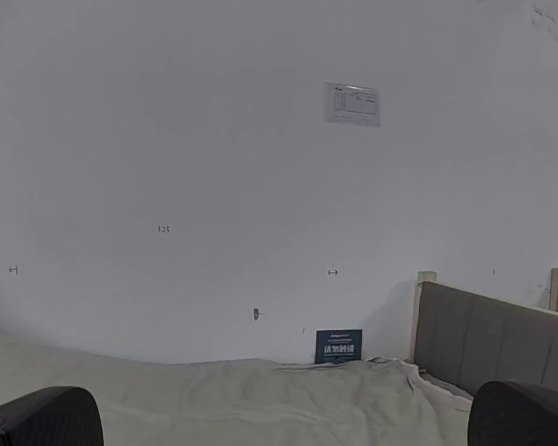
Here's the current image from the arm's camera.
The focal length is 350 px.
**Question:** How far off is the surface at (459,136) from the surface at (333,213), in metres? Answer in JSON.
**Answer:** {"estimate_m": 0.657}

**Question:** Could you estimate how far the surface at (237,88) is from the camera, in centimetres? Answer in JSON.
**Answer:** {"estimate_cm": 121.1}

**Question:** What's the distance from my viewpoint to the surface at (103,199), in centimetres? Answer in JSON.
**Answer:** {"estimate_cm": 115.3}

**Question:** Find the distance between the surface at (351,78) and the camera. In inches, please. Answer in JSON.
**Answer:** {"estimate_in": 49.5}

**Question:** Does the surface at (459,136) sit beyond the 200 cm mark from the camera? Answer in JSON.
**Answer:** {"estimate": false}

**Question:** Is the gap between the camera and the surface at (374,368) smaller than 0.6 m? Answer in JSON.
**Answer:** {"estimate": false}

